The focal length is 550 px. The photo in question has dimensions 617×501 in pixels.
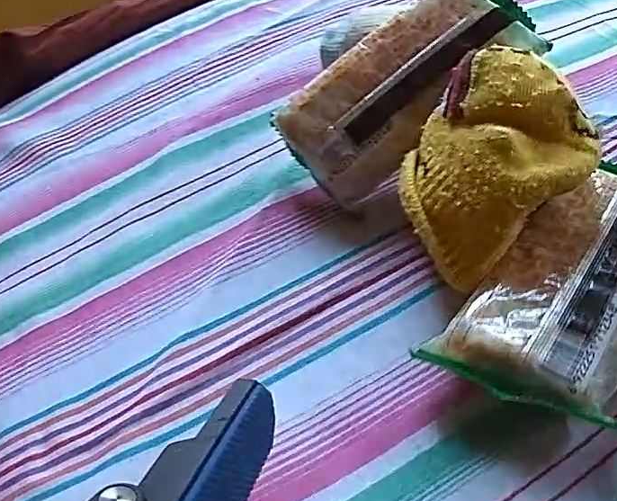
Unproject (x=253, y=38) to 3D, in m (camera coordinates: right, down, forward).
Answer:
(-0.038, -0.125, 0.314)

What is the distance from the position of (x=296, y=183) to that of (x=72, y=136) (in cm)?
15.0

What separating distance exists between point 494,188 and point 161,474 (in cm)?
11.7

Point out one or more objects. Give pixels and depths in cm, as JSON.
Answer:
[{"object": "striped cloth", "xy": [114, 254], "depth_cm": 22.3}]

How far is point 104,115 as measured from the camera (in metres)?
0.295

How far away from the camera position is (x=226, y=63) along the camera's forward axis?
0.301m

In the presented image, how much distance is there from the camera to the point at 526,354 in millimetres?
135

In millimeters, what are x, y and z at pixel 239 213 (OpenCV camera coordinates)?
(-28, -15, 223)

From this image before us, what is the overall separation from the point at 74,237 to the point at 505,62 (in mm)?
193

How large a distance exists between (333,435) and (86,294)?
0.118m

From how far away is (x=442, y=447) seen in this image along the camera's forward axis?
146 millimetres

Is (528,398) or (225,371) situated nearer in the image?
(528,398)

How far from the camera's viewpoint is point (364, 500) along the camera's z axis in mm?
141

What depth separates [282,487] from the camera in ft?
0.489

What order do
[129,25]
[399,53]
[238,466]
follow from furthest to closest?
[129,25], [399,53], [238,466]

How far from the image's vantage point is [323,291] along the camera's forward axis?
0.189 metres

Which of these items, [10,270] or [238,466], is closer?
[238,466]

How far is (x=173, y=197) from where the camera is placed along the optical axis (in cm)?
23.8
